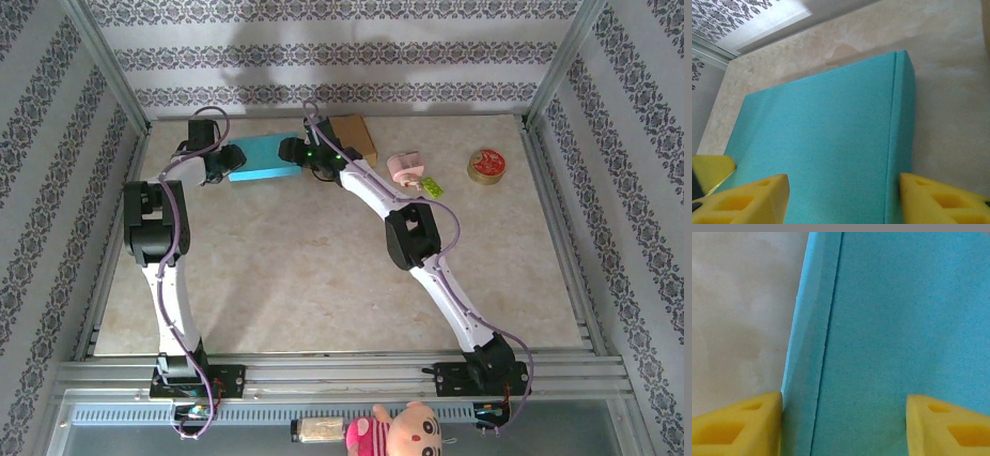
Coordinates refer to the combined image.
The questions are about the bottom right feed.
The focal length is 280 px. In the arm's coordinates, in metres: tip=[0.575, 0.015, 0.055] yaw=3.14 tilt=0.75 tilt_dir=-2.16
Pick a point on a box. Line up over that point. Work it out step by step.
Box: at (935, 345)
Where the gripper would land: (844, 407)
Gap right in the picture ≈ 0.040 m
Gap up in the picture ≈ 0.021 m
Picture right, in the arm's axes = (cos(yaw), sin(yaw)) = (cos(3.14), sin(3.14)) = (-1.000, 0.002)
Picture up, in the arm's axes = (-sin(yaw), cos(yaw)) = (-0.002, -1.000)
Move = gap right * picture right + gap up * picture up = 0.040 * (-1.000, 0.002) + 0.021 * (-0.002, -1.000) = (-0.040, -0.021) m
Goal = tip + move = (0.575, 0.015) + (-0.040, -0.021) = (0.535, -0.006) m
Distance to move = sqrt((-0.040)^2 + (-0.021)^2) = 0.045 m
Lined up already (within 0.02 m)? 0.045 >= 0.02, so no
